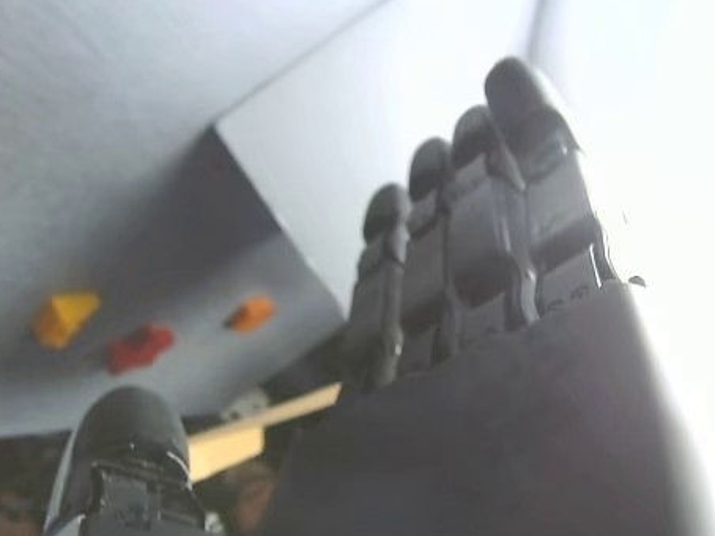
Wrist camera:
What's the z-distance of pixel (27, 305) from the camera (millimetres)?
roughly 352 mm
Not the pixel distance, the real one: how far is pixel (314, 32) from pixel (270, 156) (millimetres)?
roughly 73 mm
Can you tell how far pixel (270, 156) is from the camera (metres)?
roughly 0.291 m
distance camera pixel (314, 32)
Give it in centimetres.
roughly 29.1 cm
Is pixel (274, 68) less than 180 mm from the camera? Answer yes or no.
no
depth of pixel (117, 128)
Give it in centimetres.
roughly 27.1 cm
